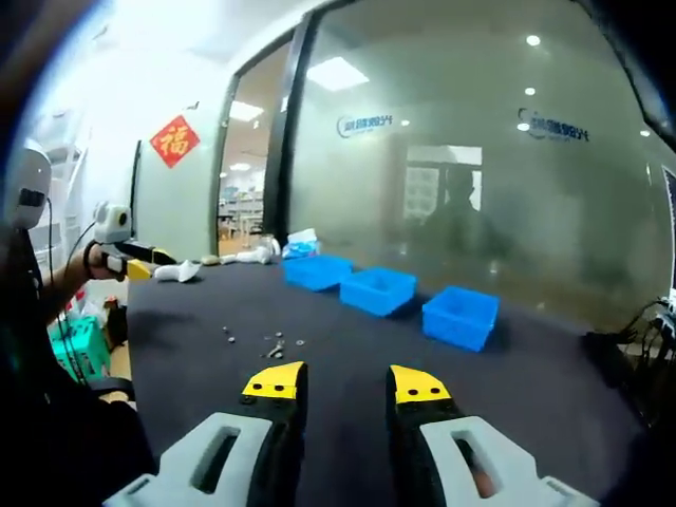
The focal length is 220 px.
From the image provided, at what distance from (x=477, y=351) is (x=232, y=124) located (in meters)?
2.14

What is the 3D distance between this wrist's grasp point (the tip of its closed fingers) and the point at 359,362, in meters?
0.17

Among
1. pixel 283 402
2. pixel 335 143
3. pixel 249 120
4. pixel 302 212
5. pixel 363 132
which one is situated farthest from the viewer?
pixel 249 120

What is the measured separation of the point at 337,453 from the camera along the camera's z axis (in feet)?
0.45

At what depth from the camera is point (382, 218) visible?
0.72m

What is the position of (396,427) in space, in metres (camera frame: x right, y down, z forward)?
(0.017, 0.058, 0.061)

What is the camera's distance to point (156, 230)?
122.8 cm

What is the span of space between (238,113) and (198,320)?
192.8cm

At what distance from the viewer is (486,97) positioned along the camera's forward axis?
43.3 cm

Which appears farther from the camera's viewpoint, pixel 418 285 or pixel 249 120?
pixel 249 120

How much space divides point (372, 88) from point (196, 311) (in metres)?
0.88

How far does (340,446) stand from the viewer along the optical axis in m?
0.14

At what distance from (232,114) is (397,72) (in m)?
1.56

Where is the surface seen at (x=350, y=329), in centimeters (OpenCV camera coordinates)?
(0.3, 11.4, 36.4)

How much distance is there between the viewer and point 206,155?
1386 mm

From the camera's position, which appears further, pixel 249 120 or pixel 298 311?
pixel 249 120

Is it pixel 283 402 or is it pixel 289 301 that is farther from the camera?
pixel 289 301

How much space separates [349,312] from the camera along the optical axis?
430mm

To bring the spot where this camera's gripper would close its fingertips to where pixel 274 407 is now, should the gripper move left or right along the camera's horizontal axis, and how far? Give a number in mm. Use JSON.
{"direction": "left", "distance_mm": 38}

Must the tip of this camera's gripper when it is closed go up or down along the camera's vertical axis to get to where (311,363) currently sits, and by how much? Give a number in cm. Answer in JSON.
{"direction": "down", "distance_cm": 7.7}

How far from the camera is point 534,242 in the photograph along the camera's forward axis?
1.432 ft

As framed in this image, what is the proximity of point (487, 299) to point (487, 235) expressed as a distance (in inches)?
8.43

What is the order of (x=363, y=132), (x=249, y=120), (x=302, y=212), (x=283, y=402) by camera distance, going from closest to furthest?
1. (x=283, y=402)
2. (x=363, y=132)
3. (x=302, y=212)
4. (x=249, y=120)

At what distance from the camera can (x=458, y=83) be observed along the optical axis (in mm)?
470

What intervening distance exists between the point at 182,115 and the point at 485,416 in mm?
2169

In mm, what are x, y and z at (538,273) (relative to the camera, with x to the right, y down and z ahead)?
(505, 32, 437)

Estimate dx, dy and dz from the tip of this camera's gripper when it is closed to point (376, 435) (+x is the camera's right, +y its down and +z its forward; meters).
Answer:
(0.014, 0.104, 0.030)
